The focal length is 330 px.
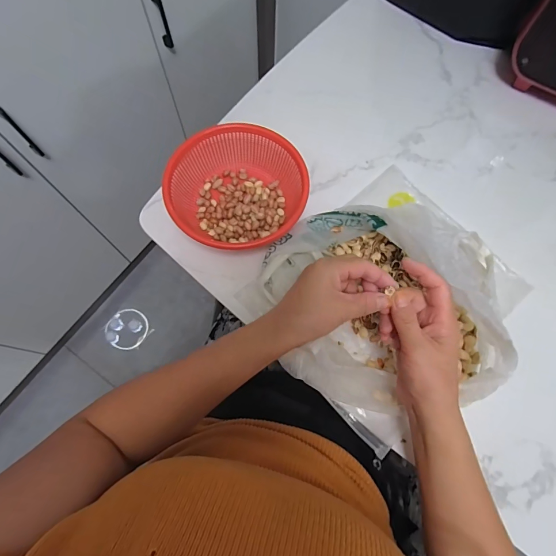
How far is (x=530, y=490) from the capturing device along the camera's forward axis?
0.362 meters

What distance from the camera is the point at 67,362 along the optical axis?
1117 millimetres

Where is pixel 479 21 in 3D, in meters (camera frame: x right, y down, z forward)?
(0.326, -0.416, 0.543)

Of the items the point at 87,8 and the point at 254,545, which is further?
the point at 87,8

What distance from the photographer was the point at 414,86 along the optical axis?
1.845 feet

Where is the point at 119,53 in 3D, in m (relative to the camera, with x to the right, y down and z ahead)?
(-0.333, -0.470, 0.703)

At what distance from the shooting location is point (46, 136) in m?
0.665

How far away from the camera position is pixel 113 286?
115.8 centimetres

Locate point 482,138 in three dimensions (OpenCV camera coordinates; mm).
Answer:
(323, -220, 528)

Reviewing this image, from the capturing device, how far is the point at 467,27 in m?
0.564

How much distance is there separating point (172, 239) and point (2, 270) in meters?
0.757

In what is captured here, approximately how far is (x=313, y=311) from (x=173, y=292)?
111.9cm

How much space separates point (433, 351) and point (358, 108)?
0.423 metres

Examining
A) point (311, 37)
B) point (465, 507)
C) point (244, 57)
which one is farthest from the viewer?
point (244, 57)

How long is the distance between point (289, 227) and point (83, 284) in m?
0.939

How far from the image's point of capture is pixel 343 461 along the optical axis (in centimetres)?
35.8

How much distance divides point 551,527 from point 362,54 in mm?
741

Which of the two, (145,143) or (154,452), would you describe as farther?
(145,143)

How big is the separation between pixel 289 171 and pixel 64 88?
51.6 cm

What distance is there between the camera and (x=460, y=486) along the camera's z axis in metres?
0.291

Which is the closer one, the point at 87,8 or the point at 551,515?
the point at 551,515

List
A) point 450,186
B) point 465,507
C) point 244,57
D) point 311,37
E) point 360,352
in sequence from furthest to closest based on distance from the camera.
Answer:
point 244,57, point 311,37, point 450,186, point 360,352, point 465,507

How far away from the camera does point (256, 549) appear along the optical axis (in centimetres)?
21.2
